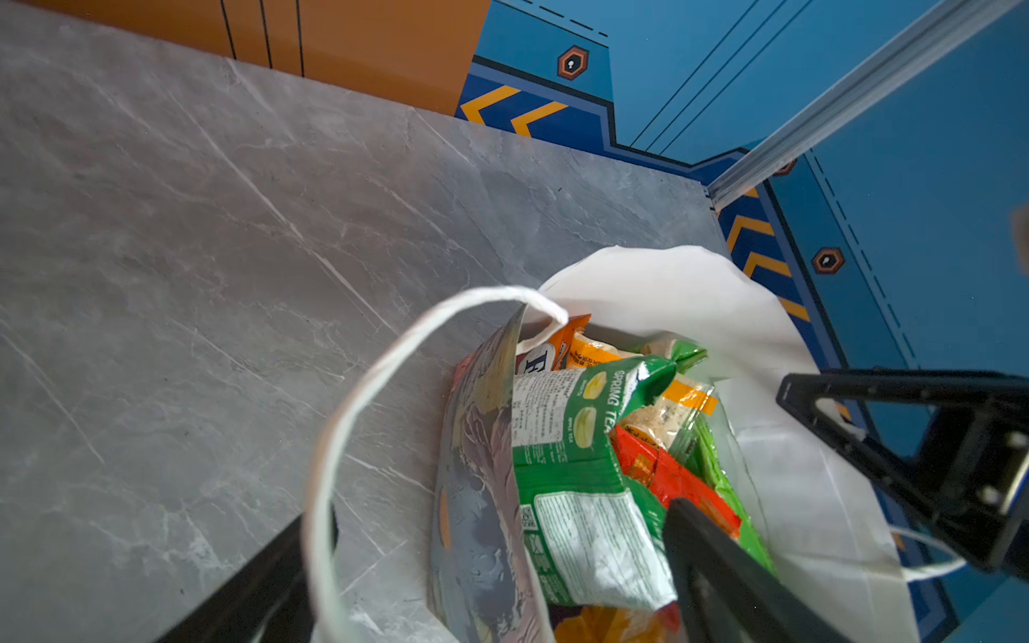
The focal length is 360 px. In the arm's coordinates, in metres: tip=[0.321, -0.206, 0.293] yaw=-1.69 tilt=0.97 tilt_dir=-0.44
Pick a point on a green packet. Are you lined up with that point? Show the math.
Green packet: pixel (605, 391)
Going straight down, the gripper lands at: (374, 501)
Offset right in the image ~ 0.058 m
Offset up in the image ~ 0.043 m
Image right, in the arm's axes = (cos(yaw), sin(yaw)) = (cos(-1.69), sin(-1.69)) = (-0.119, -0.993)
Image up, in the arm's axes = (-sin(yaw), cos(yaw)) = (0.993, -0.119)
Move = offset right * image right + offset up * image up = 0.058 * (-0.119, -0.993) + 0.043 * (0.993, -0.119) = (0.036, -0.063) m
New position = tip + move = (0.321, -0.206) + (0.036, -0.063) = (0.357, -0.269) m
Length of the move = sqrt(0.036**2 + (-0.063)**2) = 0.073 m
Lined up (within 0.02 m)? 0.073 >= 0.02, so no
